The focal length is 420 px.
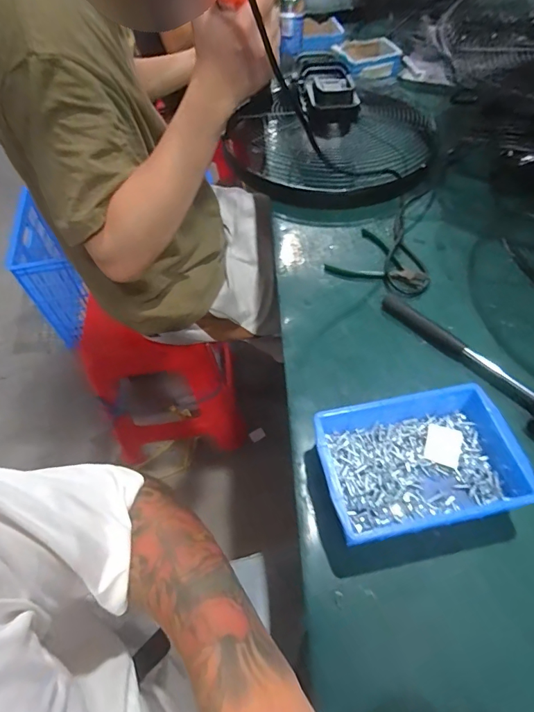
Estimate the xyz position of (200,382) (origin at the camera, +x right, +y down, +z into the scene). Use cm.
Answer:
(-17.0, 6.9, 108.3)

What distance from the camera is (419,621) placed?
401 millimetres

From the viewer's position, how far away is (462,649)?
0.384 meters

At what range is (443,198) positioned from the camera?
785mm

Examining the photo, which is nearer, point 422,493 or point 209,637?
point 209,637

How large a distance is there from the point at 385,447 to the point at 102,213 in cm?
45.0

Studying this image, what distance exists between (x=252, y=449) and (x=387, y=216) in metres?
0.824

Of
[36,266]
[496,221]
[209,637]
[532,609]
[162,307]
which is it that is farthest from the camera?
[36,266]

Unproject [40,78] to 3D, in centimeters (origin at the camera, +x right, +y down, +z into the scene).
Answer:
(-25.7, -31.5, 47.9)

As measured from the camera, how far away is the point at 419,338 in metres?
0.597

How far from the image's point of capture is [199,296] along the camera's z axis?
2.840 ft

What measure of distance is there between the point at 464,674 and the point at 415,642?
4.4cm

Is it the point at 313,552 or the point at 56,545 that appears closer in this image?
the point at 56,545

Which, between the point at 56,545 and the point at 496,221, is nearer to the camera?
the point at 56,545

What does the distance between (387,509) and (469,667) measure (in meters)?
0.145

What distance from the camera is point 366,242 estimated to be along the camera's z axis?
0.720 m

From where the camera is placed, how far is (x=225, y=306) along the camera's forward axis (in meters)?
0.889

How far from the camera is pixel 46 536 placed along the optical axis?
0.277 meters

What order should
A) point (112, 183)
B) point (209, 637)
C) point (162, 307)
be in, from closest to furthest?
point (209, 637) < point (112, 183) < point (162, 307)

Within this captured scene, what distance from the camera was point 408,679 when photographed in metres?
0.376

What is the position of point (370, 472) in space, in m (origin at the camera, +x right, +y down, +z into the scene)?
(0.114, 0.129, 0.464)

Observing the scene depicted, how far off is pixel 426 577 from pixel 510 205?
65.8 cm

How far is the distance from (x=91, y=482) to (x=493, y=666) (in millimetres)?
386
